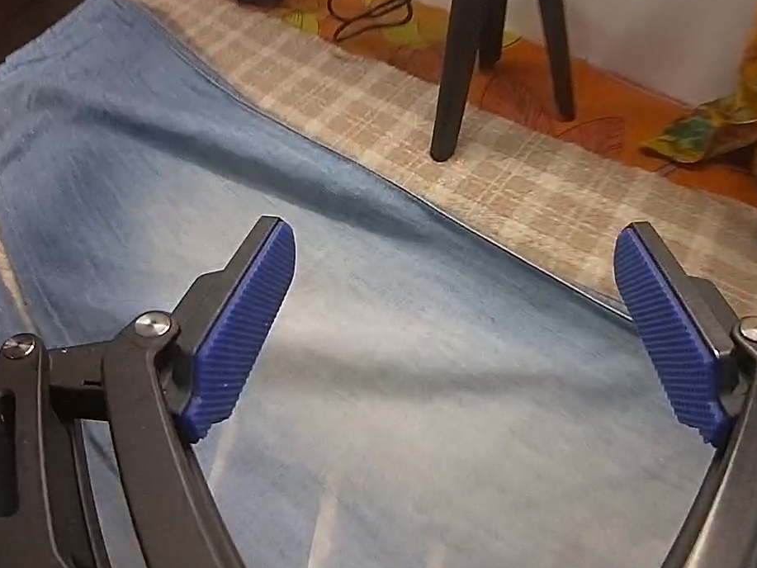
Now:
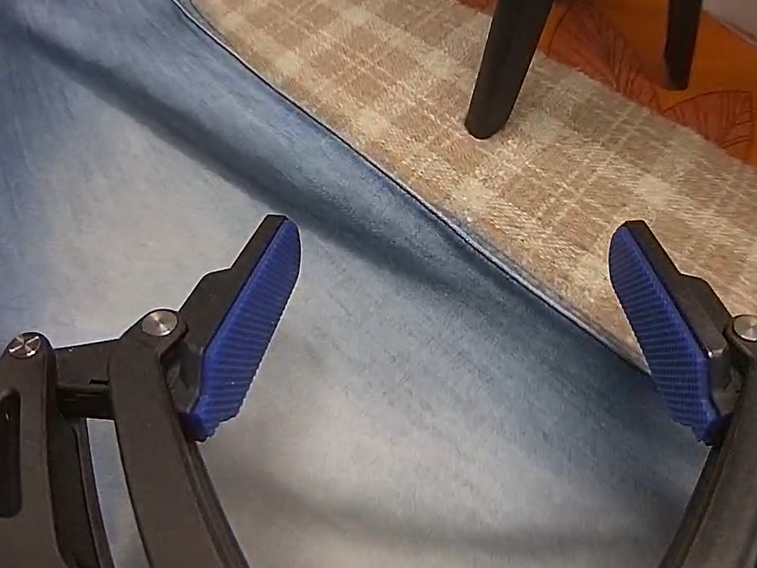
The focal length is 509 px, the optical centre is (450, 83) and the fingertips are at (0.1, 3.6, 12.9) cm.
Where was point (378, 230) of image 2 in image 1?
[385, 212]
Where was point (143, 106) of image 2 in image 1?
[216, 158]
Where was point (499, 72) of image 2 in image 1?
[446, 120]
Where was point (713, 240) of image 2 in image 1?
[589, 206]
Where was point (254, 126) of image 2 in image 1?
[305, 162]
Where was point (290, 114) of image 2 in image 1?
[325, 153]
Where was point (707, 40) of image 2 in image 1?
[589, 86]
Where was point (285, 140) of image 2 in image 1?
[325, 168]
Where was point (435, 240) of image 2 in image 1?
[417, 212]
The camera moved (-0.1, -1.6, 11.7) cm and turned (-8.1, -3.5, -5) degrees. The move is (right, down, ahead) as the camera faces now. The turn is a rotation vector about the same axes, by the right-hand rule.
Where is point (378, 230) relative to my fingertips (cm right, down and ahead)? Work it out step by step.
Same point in image 1: (385, 212)
Lens distortion: small
With the camera's turn undone = (385, 212) rotated by (8.1, 3.5, 5) degrees = (410, 133)
Disparity in y = 133 - 230 = -97 px
Pixels from centre = 133 - 83 = 50 px
Depth = (focal length * move down - pixels from centre * move ahead) / disparity = (509 * (-1.6) - 50 * 11.7) / (-97) = (-814.4 - 585) / (-97) = -1399.4 / (-97) = 14.4 cm
Right of the camera ≈ -2.1 cm
Down from the camera ≈ 4.3 cm
Offset = (right, down, depth) - fingertips = (-2.1, 4.3, 14.4) - (0.1, 3.6, 12.9) = (-2.2, 0.7, 1.5) cm
If I closed now, would that point be between the fingertips? maybe
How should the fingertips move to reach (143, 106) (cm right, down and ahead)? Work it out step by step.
Same point in image 1: (216, 158)
Lens distortion: too large to triangulate
Estimated depth ≈ 18.7 cm
Right of the camera ≈ -13.0 cm
Down from the camera ≈ 1.0 cm
Offset = (right, down, depth) - fingertips = (-13.0, 1.0, 18.7) - (0.1, 3.6, 12.9) = (-13.1, -2.6, 5.8) cm
If I closed now, would that point be between the fingertips? no
